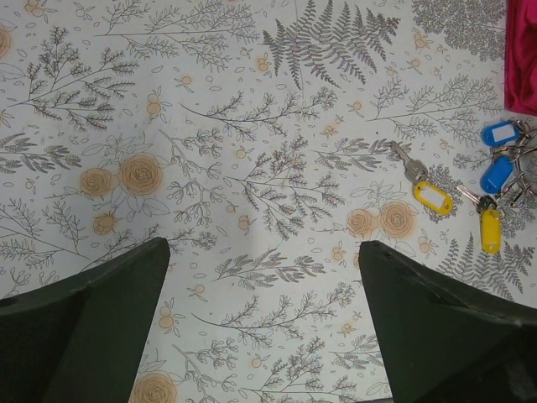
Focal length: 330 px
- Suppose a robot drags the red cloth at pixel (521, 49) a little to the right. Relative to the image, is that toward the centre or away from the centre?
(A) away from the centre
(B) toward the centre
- A
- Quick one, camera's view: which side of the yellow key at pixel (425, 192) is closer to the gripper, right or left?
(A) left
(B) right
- A
